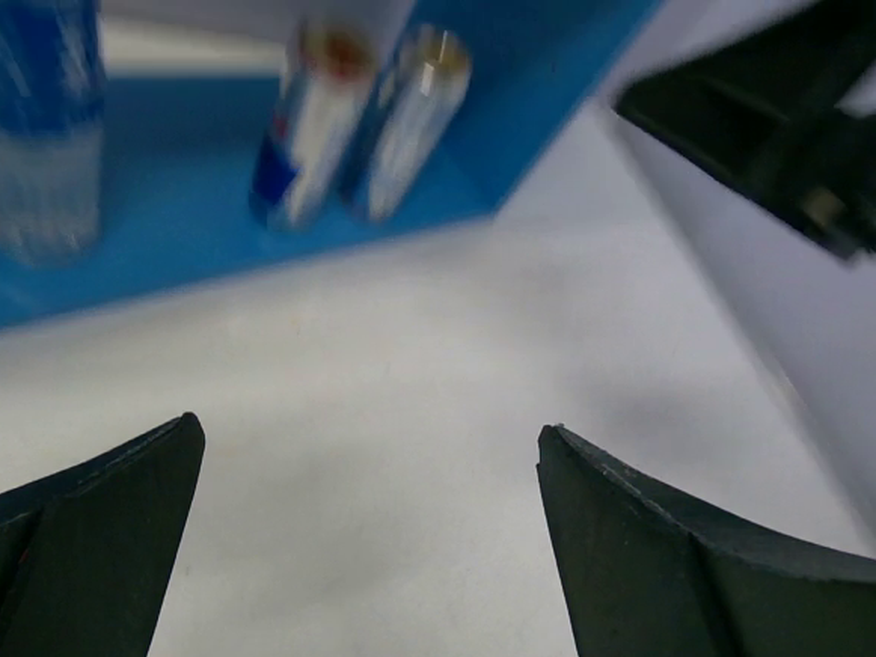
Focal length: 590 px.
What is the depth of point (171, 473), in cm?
13.0
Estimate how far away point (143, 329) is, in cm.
35.1
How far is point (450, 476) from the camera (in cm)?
38.8
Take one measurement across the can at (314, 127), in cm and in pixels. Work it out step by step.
Actual size ≈ 4.9 cm
Edge pixels: (273, 116), (350, 138)
Size in the image = √((350 − 273)² + (138 − 116)²) = 80 px
